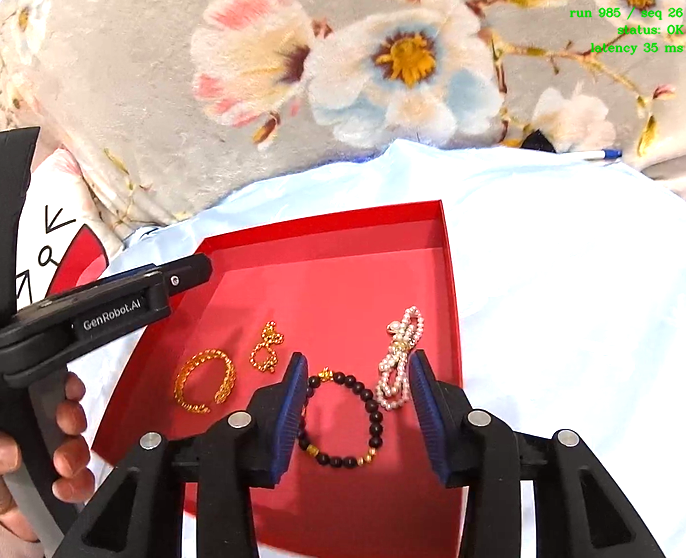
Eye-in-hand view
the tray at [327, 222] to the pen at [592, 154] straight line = 35 centimetres.
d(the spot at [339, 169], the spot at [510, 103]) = 23 centimetres.
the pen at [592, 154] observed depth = 27 centimetres.
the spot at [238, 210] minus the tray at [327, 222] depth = 13 centimetres.
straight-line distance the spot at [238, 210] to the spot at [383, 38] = 28 centimetres.
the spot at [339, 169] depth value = 37 centimetres.
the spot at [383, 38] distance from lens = 24 centimetres.
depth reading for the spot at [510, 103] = 28 centimetres.
